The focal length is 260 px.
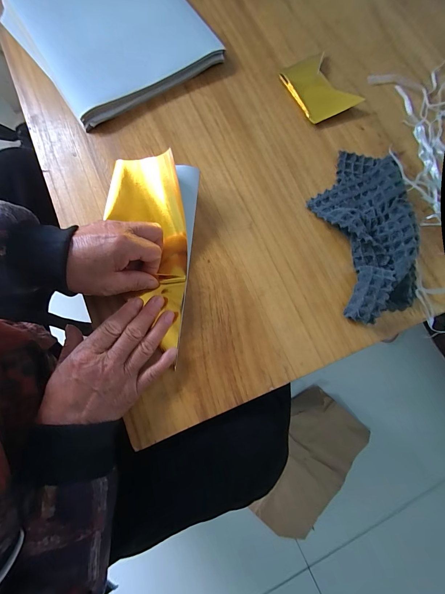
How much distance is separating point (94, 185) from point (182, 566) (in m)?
0.925

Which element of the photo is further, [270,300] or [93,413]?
[270,300]

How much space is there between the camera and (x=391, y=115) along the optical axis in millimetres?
357

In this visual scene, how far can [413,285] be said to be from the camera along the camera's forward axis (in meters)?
0.304

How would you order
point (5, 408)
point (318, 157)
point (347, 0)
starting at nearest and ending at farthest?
1. point (5, 408)
2. point (318, 157)
3. point (347, 0)

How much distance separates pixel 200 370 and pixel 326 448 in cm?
58.5

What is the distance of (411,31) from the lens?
0.385 meters

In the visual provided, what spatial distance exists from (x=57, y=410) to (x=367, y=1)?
67.0 cm

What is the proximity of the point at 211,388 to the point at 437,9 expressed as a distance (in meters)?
0.629

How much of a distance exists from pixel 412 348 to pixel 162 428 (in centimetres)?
74.5

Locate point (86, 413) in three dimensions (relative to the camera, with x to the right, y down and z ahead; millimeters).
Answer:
(-120, 103, 235)

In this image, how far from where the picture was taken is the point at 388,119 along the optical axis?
35.6 centimetres

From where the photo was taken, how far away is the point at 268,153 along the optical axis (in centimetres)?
34.5

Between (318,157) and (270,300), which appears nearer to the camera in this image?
(270,300)

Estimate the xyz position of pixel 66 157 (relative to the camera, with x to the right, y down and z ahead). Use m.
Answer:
(-0.200, -0.178, 0.338)

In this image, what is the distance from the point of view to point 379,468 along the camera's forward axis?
677 millimetres

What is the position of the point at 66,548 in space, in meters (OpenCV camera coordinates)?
(-0.114, 0.183, 0.192)

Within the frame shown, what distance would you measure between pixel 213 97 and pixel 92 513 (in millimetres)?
476

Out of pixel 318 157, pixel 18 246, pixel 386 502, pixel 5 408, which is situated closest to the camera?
pixel 18 246

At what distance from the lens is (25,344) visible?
0.283m

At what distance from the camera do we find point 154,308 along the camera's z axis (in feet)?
0.919

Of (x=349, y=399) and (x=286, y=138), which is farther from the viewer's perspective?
(x=349, y=399)

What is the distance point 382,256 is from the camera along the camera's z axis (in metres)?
0.295
